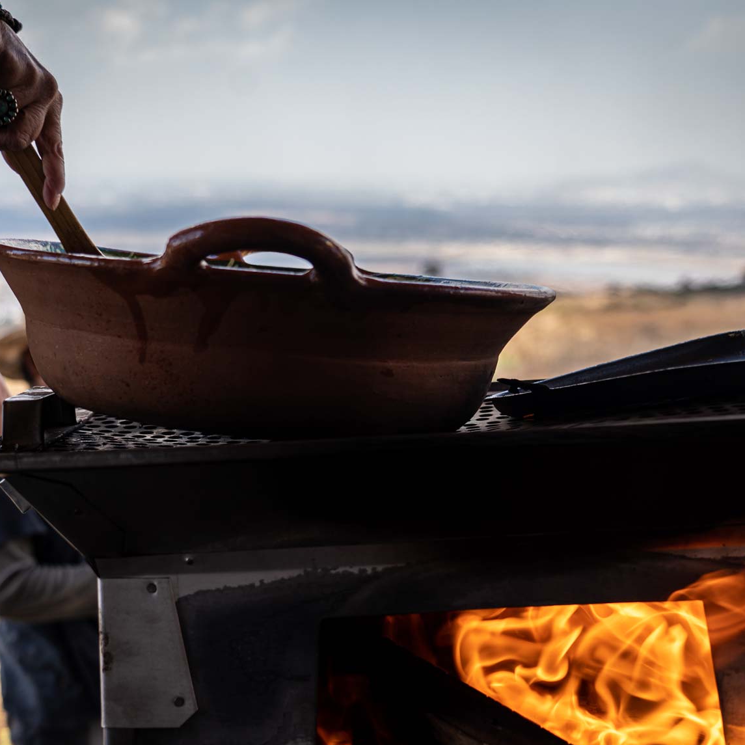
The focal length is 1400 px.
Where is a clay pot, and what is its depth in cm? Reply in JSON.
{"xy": [259, 335], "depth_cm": 97.6}
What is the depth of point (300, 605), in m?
1.077
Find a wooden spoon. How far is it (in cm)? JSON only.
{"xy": [34, 180], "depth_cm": 108.3}
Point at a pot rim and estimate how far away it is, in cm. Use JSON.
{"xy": [270, 273], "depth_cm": 95.3}
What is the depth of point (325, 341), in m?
0.979
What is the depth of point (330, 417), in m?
1.004
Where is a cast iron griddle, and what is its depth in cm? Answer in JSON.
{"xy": [720, 368], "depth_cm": 105.8}
